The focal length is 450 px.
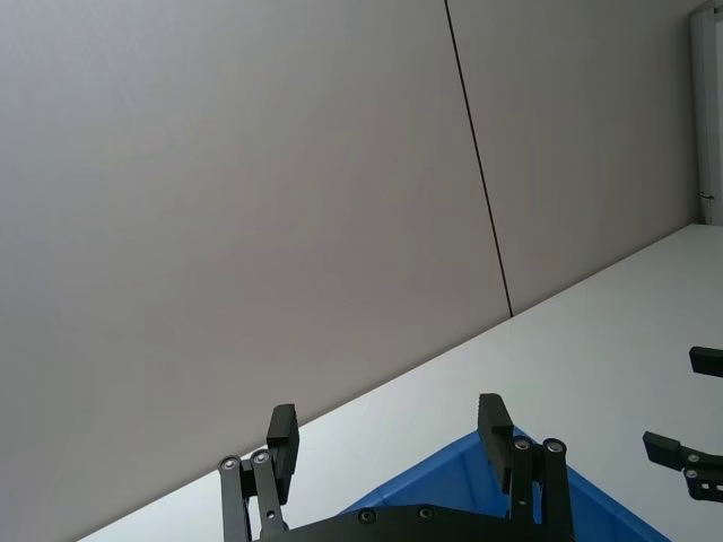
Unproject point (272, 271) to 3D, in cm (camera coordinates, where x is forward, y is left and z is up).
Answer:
(52.6, 10.7, -0.9)

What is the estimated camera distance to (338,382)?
584 millimetres

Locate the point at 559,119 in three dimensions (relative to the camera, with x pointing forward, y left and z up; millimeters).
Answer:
(651, -289, 214)

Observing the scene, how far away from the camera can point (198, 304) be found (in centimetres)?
49.8

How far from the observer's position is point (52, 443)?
46.1 centimetres

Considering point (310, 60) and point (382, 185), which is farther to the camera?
point (382, 185)

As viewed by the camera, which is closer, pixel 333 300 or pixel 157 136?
pixel 157 136

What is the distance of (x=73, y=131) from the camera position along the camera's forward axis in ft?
1.398

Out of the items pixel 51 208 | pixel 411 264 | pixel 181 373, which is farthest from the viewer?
pixel 411 264

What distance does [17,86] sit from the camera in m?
0.404

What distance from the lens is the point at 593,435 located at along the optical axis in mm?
425

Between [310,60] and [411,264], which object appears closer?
[310,60]

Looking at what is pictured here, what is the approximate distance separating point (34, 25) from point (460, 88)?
18.28 inches

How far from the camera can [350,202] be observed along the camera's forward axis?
55.1cm

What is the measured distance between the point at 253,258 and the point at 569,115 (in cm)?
50.4

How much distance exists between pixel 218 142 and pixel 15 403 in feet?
1.099

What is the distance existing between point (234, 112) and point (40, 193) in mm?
205

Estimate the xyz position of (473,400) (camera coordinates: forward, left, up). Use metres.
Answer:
(0.517, -0.128, -0.158)

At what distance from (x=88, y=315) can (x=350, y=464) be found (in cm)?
31.5

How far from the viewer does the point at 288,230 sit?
52.6 centimetres

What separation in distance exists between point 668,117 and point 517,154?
0.313m

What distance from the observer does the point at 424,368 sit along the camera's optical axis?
604 millimetres

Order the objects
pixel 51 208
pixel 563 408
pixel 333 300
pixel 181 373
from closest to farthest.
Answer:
pixel 51 208
pixel 563 408
pixel 181 373
pixel 333 300
